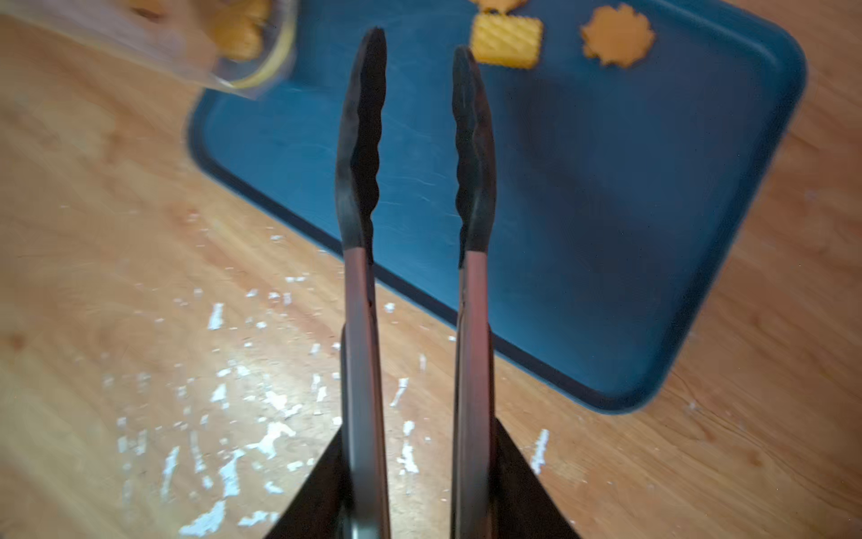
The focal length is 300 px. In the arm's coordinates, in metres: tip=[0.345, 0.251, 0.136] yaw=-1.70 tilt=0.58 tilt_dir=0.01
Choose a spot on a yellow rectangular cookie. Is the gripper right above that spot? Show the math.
Yellow rectangular cookie: pixel (504, 38)
Going straight down, the gripper lands at: (437, 359)
Gap right in the image ≈ 0.048 m
Gap up in the image ≈ 0.215 m
Image right, in the arm's axes = (cos(yaw), sin(yaw)) = (cos(-1.70), sin(-1.70)) = (-0.129, -0.992)
Image up, in the arm's axes = (-sin(yaw), cos(yaw)) = (0.992, -0.129)
Move = gap right × image right + gap up × image up = 0.048 × (-0.129, -0.992) + 0.215 × (0.992, -0.129) = (0.207, -0.075) m
Target = tip + move = (0.345, 0.251) + (0.207, -0.075) = (0.552, 0.176) m
Length of the move = √(0.207² + (-0.075)²) = 0.220 m
Lined up (within 0.02 m)? 0.220 ≥ 0.02, so no
